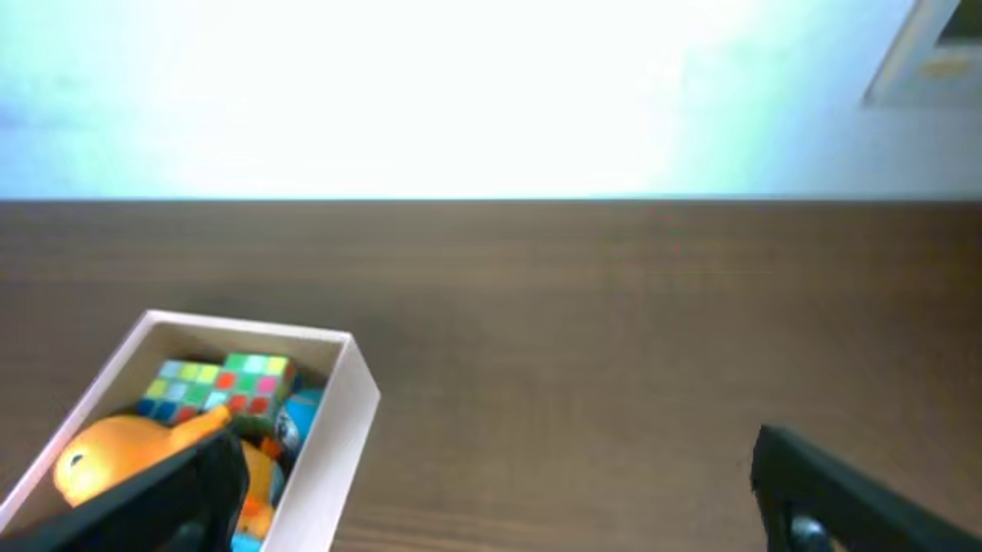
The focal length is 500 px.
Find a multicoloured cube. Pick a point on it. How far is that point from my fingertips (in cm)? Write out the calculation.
Where the fingertips would meet: at (485, 456), depth ≈ 9.5 cm
Multicoloured cube: at (247, 384), depth ≈ 41.9 cm
Ahead = object depth − fingertip depth = 41.9 − 9.5 = 32.4 cm
Right of the fingertips ≈ -20.2 cm
Down from the fingertips ≈ 5.8 cm
Total distance = √(ahead² + right² + down²) = √(32.4² + (-20.2)² + 5.8²) = 38.6 cm
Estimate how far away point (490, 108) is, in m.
0.553
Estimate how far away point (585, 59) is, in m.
0.504
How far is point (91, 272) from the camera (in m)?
0.608
